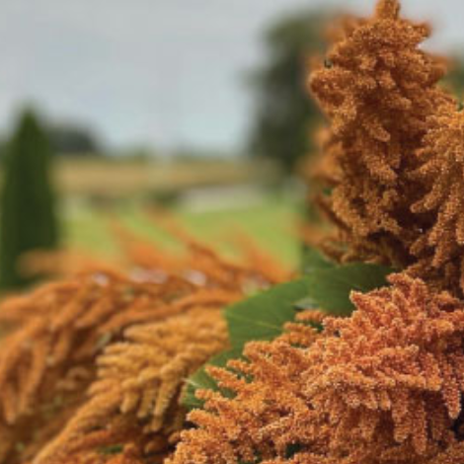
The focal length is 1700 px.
**For the log: distance between the green leaf @ (284, 310) and the point at (58, 321)?**
17.1 cm

**For the log: distance between the point at (390, 356) and the point at (241, 316)?**
22.0 cm

**Compute the depth of the green leaf @ (284, 310) in camera coordinates.**
112.1 cm

**Is the point at (58, 321) less than 300 cm from the camera? Answer yes or no.**
Yes

**Estimate the extra distance from the camera to the point at (90, 288) compared with the point at (390, 356).**
29.1 cm

**I'd like the distance from the camera to the point at (241, 316).**
110.9 cm

